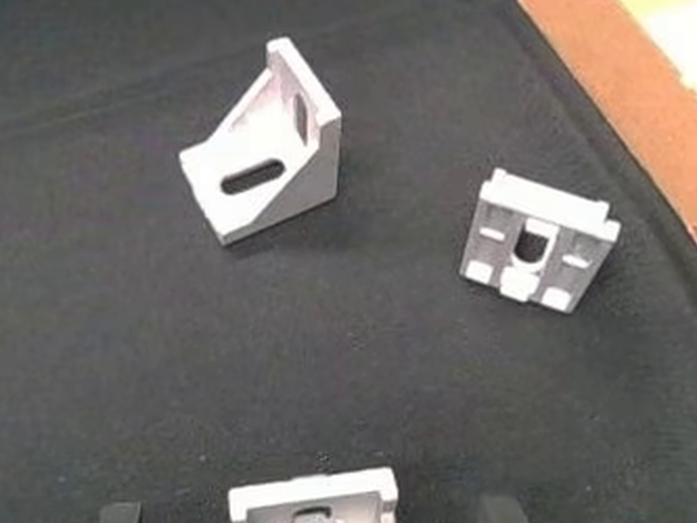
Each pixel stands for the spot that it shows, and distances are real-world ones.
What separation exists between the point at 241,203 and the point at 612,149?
4.81 inches

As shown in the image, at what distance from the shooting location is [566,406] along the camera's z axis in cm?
23.3

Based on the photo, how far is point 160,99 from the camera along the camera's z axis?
0.282 metres

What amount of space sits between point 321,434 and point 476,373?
47 mm

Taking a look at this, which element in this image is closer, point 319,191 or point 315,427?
point 315,427

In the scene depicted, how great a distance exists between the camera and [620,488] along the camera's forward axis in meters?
0.222

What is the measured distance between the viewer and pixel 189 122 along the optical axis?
0.911 feet

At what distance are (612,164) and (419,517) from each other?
13.2 cm

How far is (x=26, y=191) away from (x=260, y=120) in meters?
0.080

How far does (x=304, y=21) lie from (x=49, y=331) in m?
0.149

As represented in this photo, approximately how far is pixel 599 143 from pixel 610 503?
0.118m

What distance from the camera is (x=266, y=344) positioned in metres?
0.237

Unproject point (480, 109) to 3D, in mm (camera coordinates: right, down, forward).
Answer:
(44, -51, 286)

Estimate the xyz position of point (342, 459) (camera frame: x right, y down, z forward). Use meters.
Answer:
(-0.002, 0.053, 0.221)

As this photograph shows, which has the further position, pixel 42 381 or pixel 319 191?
pixel 319 191

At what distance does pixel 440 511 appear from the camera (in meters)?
0.216

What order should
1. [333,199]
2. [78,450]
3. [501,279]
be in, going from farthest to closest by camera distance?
[333,199] > [501,279] > [78,450]

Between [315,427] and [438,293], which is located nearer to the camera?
[315,427]

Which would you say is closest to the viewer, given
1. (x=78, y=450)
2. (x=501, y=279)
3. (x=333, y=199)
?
(x=78, y=450)

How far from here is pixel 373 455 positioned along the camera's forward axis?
222 mm

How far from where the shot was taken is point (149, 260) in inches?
9.80

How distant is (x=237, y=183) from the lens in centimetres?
26.0

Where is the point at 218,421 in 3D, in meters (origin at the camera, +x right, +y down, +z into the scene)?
(-0.036, 0.044, 0.224)
